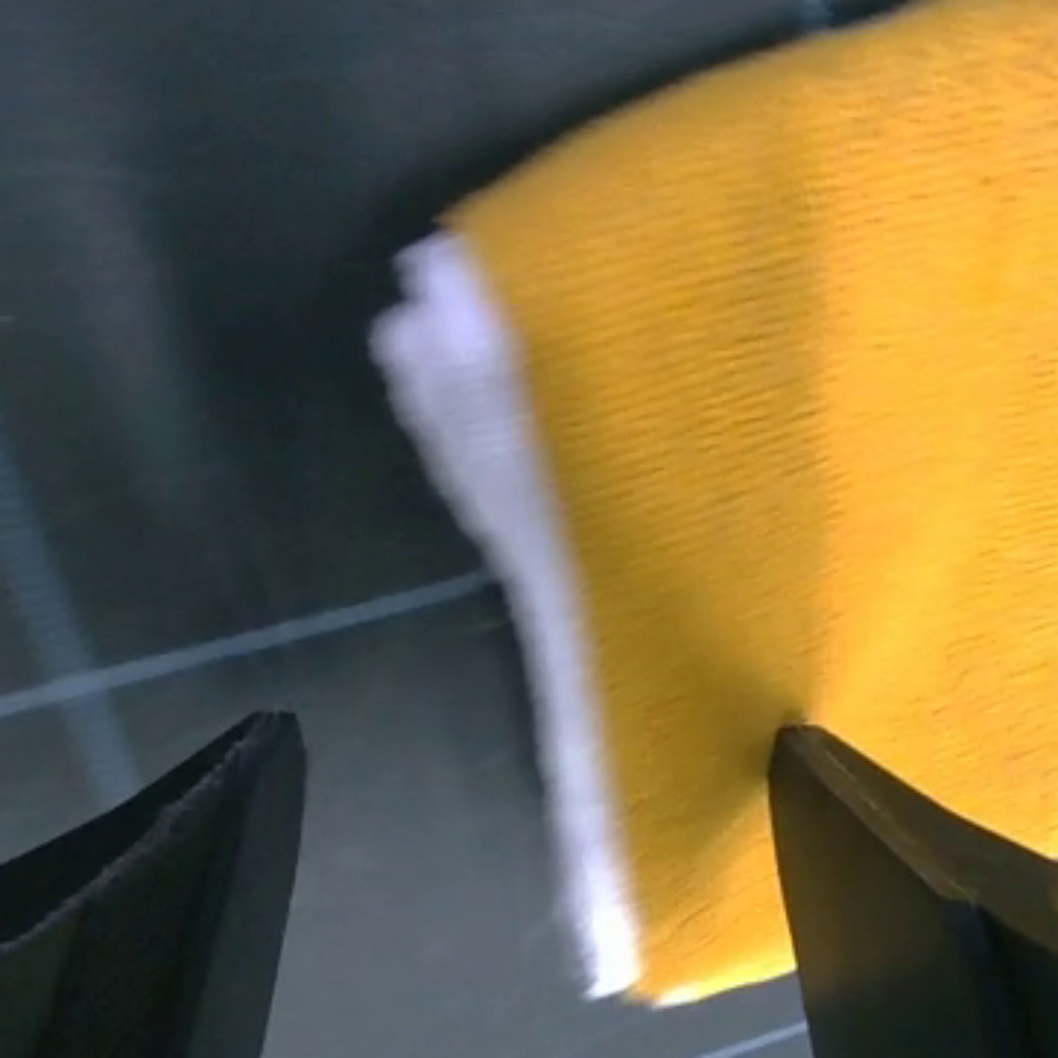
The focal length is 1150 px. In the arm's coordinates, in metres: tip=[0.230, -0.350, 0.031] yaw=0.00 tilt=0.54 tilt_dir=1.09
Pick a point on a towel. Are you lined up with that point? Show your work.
Towel: pixel (977, 387)
Spot straight below the gripper: (499, 688)
Offset right in the image: about 0.056 m
Offset up in the image: about 0.046 m
Image right, in the arm's axes = (cos(yaw), sin(yaw)) = (cos(0.00), sin(0.00)) = (1.000, 0.000)
Image up, in the arm's axes = (-sin(yaw), cos(yaw)) = (0.000, 1.000)
Move = offset right * image right + offset up * image up = 0.056 * (1.000, 0.000) + 0.046 * (0.000, 1.000) = (0.056, 0.046) m
Target = tip + move = (0.230, -0.350) + (0.056, 0.046) = (0.286, -0.304) m
Distance to move = sqrt(0.056^2 + 0.046^2) = 0.072 m
Lined up (within 0.02 m)? 0.072 >= 0.02, so no
